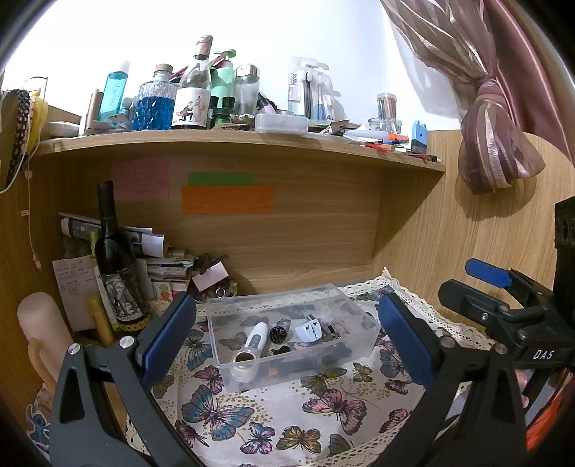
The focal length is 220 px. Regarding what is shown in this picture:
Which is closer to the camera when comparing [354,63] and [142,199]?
[142,199]

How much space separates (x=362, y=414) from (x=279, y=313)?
28.0 cm

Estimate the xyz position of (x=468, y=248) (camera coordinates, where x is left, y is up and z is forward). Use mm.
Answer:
(-366, -34, 332)

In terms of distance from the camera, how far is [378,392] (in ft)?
0.814

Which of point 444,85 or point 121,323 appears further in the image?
point 444,85

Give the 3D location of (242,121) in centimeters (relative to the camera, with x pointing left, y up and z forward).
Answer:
(6.0, 14.8, 26.7)

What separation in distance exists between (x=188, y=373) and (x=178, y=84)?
0.436m

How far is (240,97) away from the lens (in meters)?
0.322

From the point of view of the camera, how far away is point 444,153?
0.372m

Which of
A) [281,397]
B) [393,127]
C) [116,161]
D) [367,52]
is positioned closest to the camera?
[281,397]

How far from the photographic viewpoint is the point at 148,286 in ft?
1.083

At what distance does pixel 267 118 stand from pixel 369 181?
42.5cm

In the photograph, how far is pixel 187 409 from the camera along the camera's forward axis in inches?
7.87

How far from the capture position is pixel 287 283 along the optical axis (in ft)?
1.881

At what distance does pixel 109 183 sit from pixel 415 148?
1.909 feet

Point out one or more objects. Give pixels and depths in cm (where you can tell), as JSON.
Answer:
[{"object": "dark wine bottle", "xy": [115, 259], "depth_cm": 24.9}, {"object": "white travel plug adapter", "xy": [308, 331], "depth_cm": 35.2}, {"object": "pink cylinder", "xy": [43, 331]}, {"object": "butterfly cloth", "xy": [273, 420], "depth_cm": 20.7}, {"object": "shelf", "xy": [234, 144], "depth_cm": 26.5}, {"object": "clear plastic box", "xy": [356, 316]}]

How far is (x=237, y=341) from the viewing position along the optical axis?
357 millimetres

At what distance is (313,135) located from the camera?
0.902 ft
